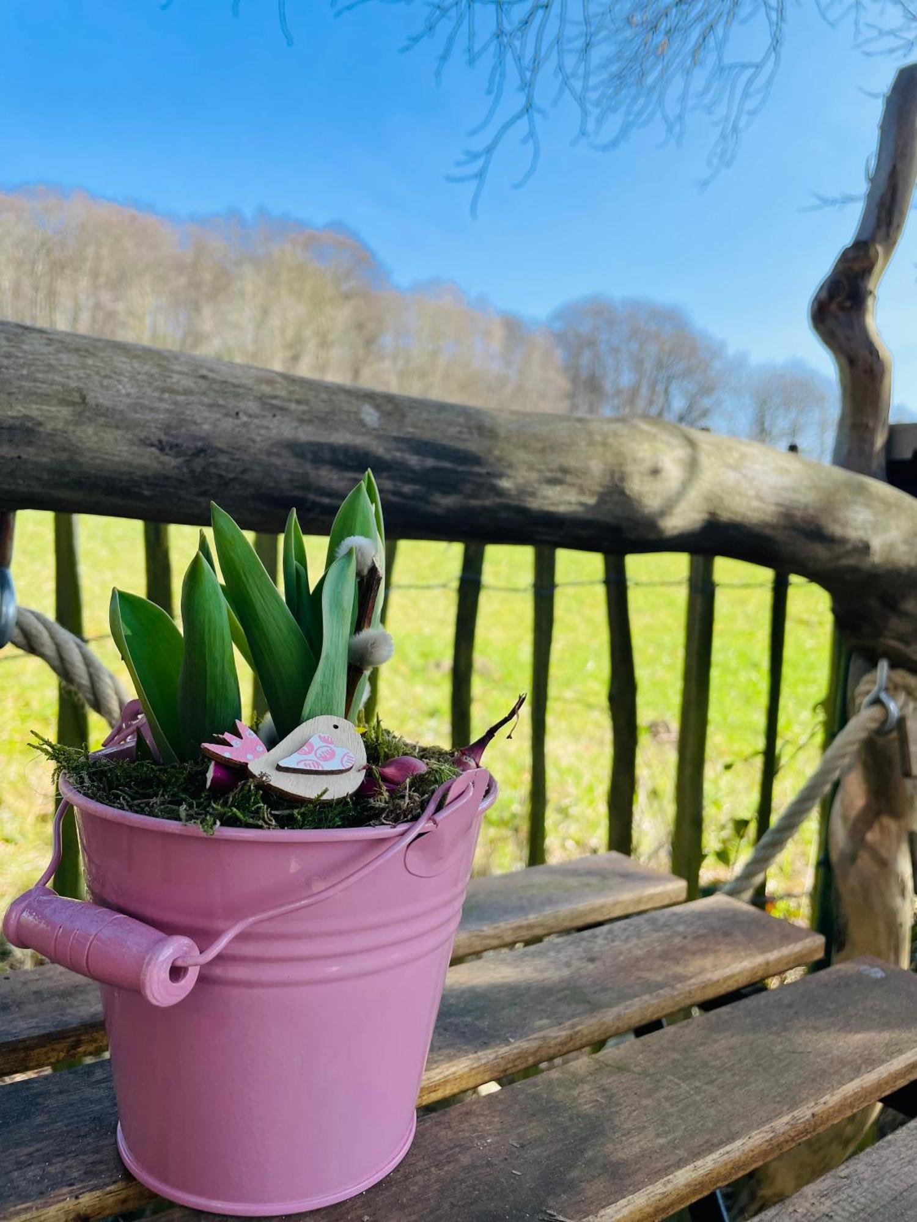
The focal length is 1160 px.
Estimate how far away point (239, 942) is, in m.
0.397
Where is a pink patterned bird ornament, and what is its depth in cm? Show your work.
Location: (314, 761)
Edge pixels: (252, 776), (364, 748)
Size in the image = √((364 − 252)² + (776 − 748)²) = 115 px
True size ≈ 4.0 cm
Distance from the camera = focal length × true size ÷ size in the image = 1160 × 4.0 ÷ 115 = 40.3 cm
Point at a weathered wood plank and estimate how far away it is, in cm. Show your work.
Location: (599, 987)
Edge pixels: (430, 1050), (804, 929)
Size in the image = √((804 − 430)² + (1050 − 929)²) = 393 px
True size ≈ 19.8 cm
Distance from the camera = focal length × true size ÷ size in the image = 1160 × 19.8 ÷ 393 = 58.4 cm
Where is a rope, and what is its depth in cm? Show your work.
Location: (810, 792)
Edge pixels: (735, 894), (898, 672)
Size in the image = √((898 − 735)² + (894 − 672)²) = 275 px
True size ≈ 19.5 cm
Distance from the camera = focal length × true size ÷ size in the image = 1160 × 19.5 ÷ 275 = 82.3 cm
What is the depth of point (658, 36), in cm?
97.6
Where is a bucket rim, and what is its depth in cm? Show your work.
Location: (248, 833)
Edge pixels: (61, 793), (486, 808)
Size in the image = √((486 − 61)² + (808 − 793)²) = 425 px
True size ≈ 14.4 cm
Distance from the camera = focal length × true size ÷ size in the image = 1160 × 14.4 ÷ 425 = 39.3 cm
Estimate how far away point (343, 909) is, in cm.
40.3
